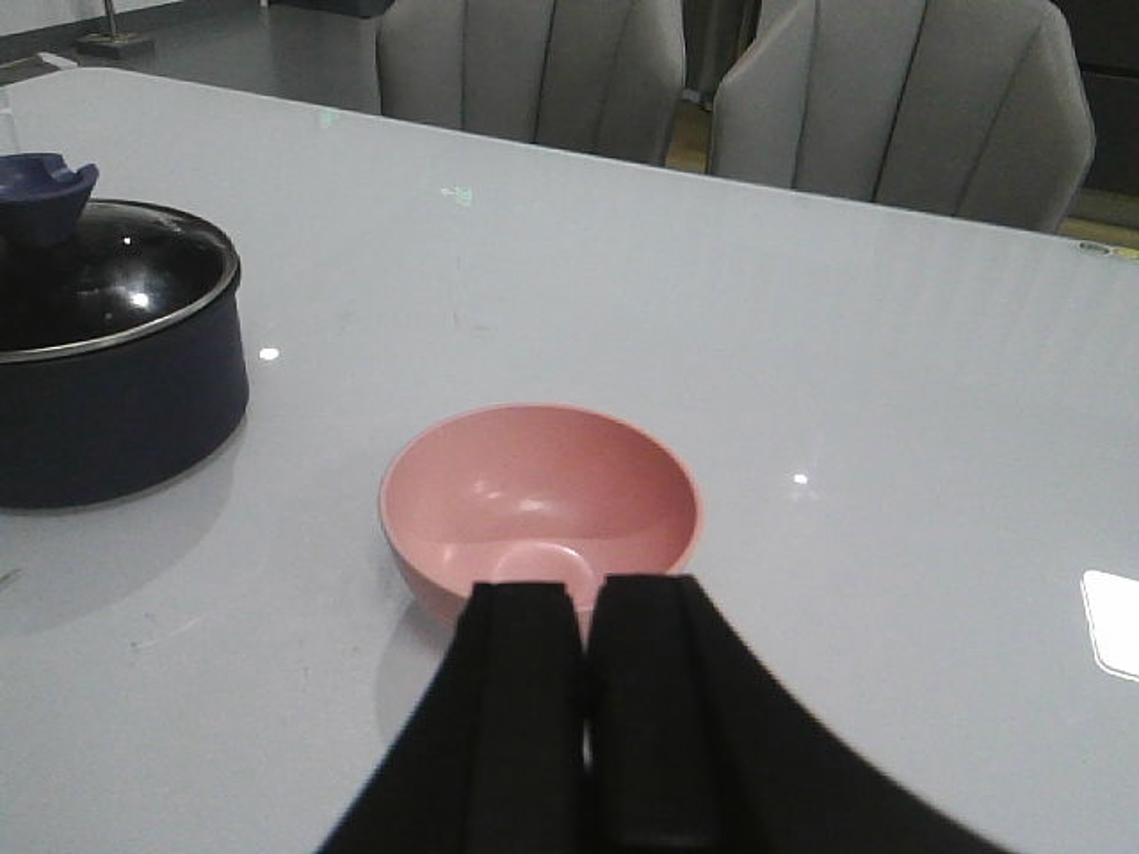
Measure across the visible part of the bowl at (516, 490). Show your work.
Real span: about 13.0 cm
Opposite edges: (379, 510), (699, 518)
Span in pixels = sqrt((699 - 379)^2 + (518 - 510)^2) = 320 px
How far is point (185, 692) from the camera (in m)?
0.339
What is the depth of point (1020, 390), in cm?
57.6
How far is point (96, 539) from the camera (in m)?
0.404
